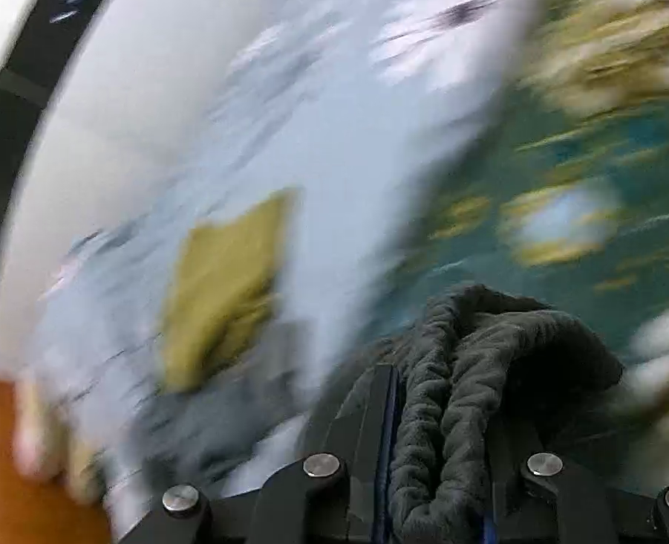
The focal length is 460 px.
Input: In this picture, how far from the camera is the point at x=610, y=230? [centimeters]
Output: 26.9 cm
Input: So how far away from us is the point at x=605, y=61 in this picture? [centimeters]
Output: 30.1 cm
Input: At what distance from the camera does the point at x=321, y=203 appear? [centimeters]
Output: 51.5 cm
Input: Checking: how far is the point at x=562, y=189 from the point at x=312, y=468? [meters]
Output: 0.306 m
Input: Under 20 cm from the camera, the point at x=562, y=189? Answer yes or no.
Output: No
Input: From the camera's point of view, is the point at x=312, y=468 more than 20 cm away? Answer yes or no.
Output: No
